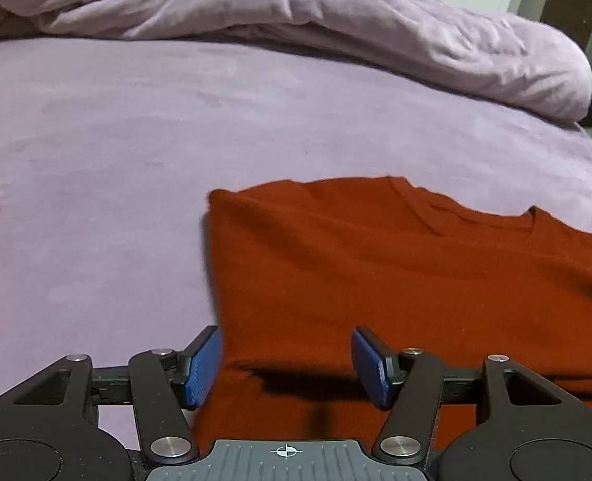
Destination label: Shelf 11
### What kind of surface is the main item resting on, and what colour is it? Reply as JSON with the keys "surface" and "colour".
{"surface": "bed", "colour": "pale purple"}

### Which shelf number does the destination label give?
The label gives shelf 11.

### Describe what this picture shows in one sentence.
A partly folded rust-red garment lies on a pale purple bed-like surface, with a bunched-up purple cover behind it and a black gripper with blue fingertips in front.

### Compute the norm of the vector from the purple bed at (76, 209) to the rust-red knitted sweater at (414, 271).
It comes to 26.2 centimetres.

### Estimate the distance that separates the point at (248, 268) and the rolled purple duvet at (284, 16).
It comes to 60.7 centimetres.

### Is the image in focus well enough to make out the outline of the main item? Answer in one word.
Yes

